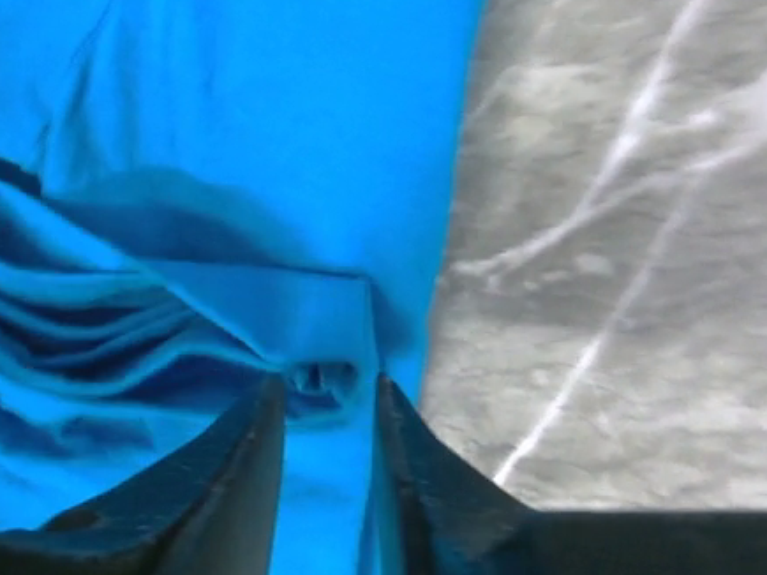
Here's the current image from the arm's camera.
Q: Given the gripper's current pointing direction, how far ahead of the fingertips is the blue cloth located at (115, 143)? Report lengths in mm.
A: 53
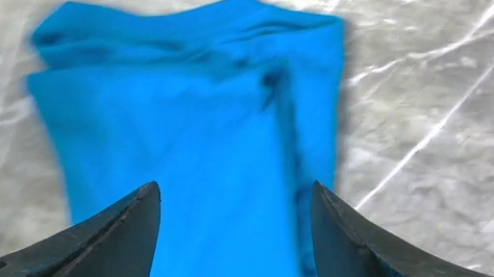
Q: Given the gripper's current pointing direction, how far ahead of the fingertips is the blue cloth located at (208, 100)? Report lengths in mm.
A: 107
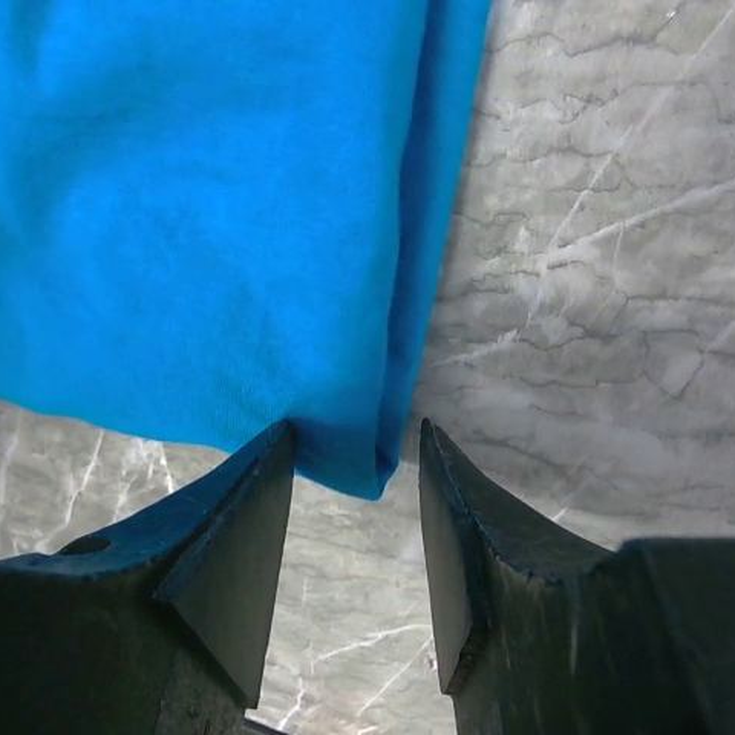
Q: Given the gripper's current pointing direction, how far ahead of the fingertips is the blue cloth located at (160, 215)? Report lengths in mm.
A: 32
